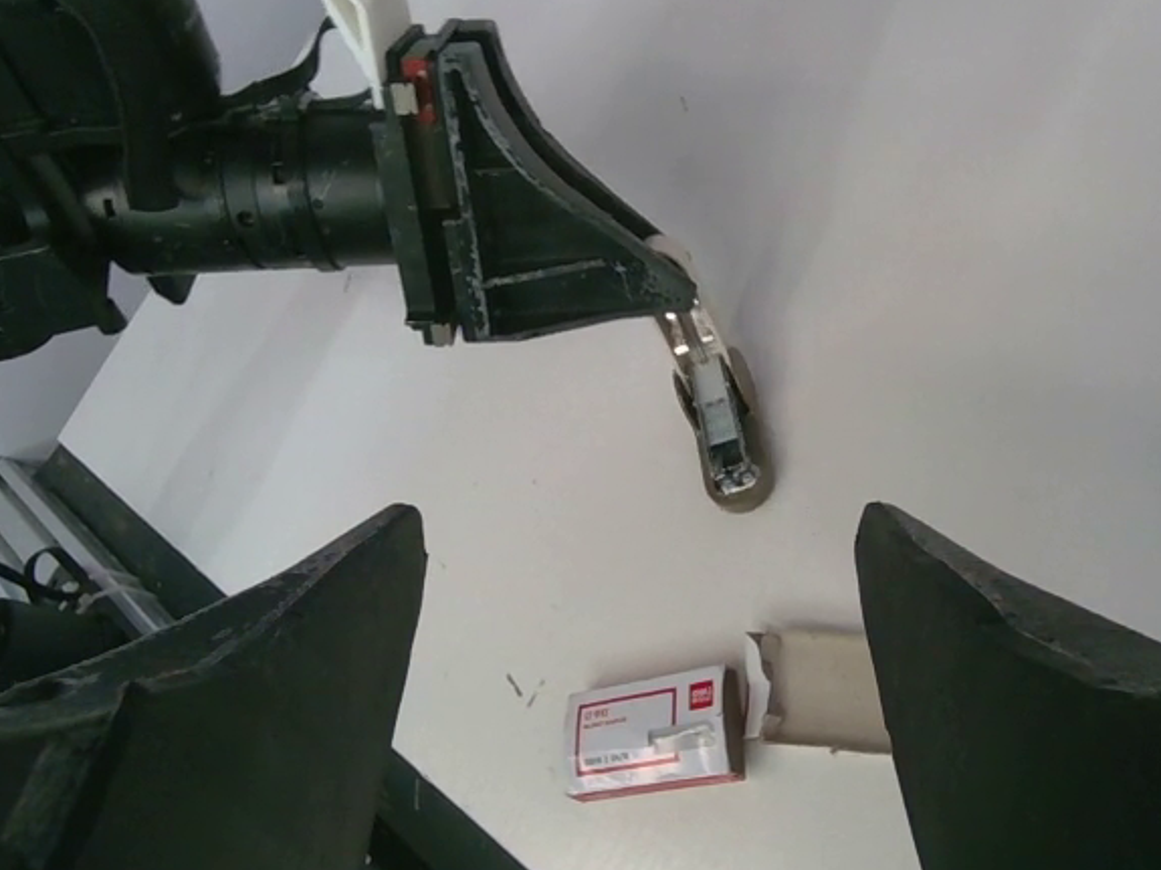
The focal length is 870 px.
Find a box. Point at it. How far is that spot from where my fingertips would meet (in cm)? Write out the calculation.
Where the fingertips would meet: pixel (638, 521), depth ≈ 14.9 cm
Box: pixel (657, 727), depth ≈ 30.8 cm
Forward = object depth − fingertip depth = 30.8 − 14.9 = 15.9 cm
Right of the fingertips ≈ 0.4 cm
Down from the fingertips ≈ 9.2 cm
Total distance = √(forward² + right² + down²) = √(15.9² + 0.4² + 9.2²) = 18.4 cm
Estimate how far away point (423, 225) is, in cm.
27.7
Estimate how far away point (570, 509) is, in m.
0.389
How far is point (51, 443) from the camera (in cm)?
73.3
